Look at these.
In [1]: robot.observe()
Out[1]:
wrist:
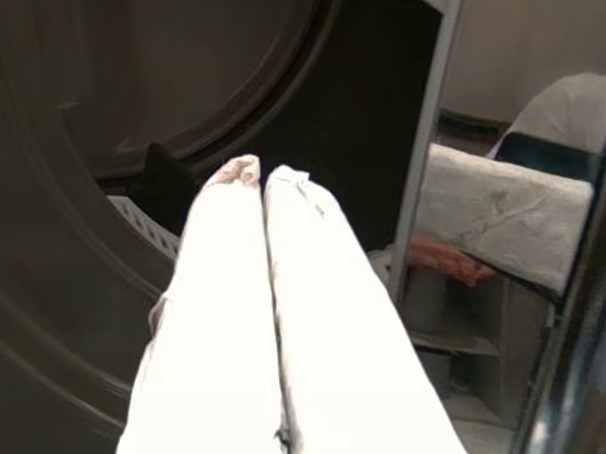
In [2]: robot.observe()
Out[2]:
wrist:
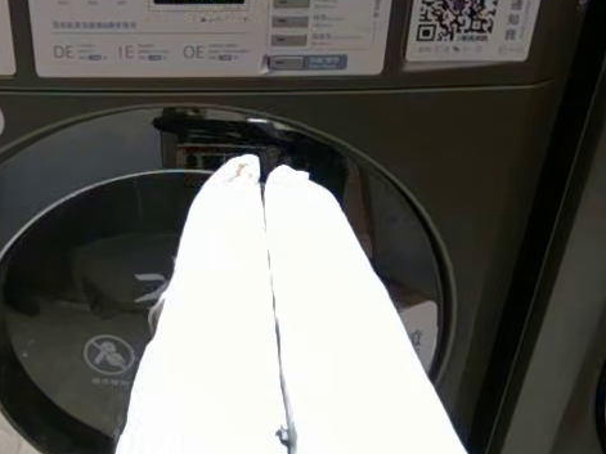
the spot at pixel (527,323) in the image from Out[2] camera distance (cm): 94
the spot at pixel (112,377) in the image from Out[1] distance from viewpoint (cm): 45
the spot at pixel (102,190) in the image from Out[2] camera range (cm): 76
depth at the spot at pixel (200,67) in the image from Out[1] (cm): 75
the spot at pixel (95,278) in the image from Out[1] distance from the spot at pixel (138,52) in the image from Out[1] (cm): 38
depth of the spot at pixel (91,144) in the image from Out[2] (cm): 73
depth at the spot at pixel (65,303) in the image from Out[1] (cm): 42
